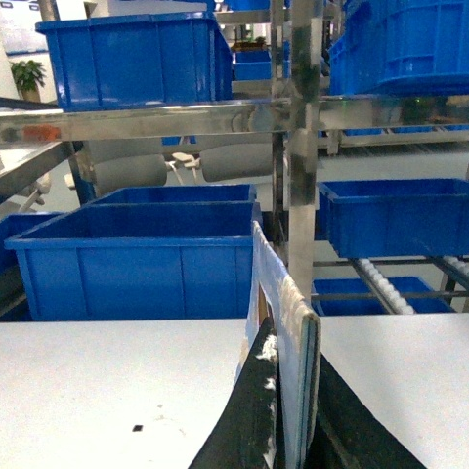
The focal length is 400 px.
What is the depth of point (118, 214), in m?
1.01
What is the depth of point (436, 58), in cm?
47.9
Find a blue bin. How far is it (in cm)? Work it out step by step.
Position in the image: (113, 63)
Opposite edges: (53, 67), (231, 53)
Span in pixels = sqrt((231 - 53)**2 + (67 - 53)**2) = 179 px
True span ~ 35.2 cm
Distance from the camera = focal length * true span / span in pixels = 400 * 35.2 / 179 = 78.7 cm
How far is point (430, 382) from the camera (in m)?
0.53
